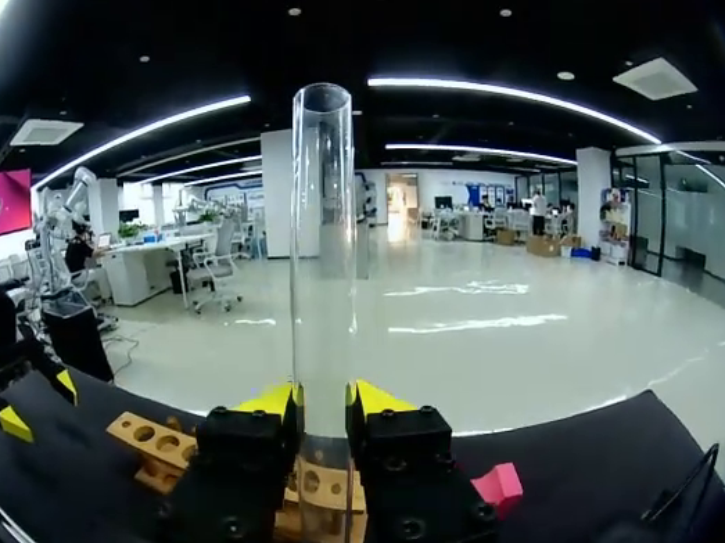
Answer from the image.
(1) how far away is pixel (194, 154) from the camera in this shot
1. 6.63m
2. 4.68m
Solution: 2
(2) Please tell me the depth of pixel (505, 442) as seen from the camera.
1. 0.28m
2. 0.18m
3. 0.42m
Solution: 1
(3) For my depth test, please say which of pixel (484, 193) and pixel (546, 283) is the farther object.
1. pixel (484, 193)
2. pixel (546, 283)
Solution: 1
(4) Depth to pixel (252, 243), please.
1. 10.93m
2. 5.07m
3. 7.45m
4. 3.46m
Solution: 2
